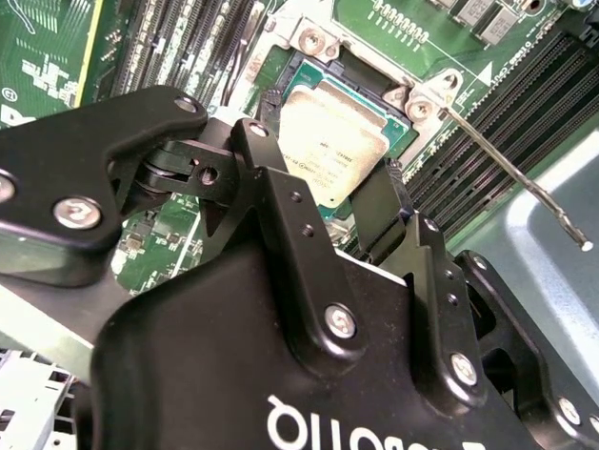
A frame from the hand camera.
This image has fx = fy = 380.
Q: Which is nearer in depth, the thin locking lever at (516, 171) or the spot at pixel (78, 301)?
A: the spot at pixel (78, 301)
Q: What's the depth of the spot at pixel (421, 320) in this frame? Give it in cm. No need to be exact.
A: 9 centimeters
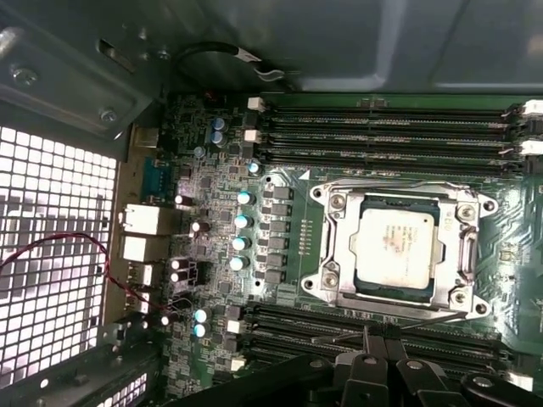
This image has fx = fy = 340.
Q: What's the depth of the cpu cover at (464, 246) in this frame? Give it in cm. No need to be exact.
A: 18 centimeters
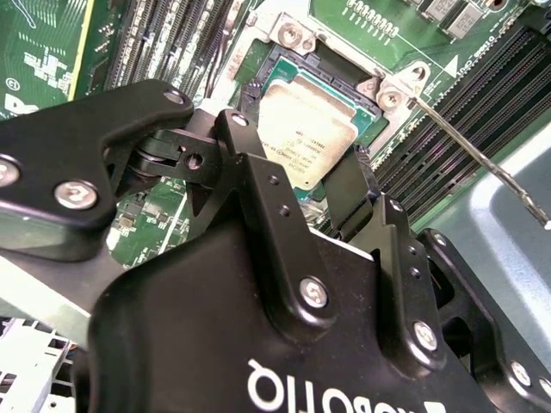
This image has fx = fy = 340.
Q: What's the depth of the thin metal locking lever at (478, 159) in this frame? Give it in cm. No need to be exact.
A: 10 centimeters
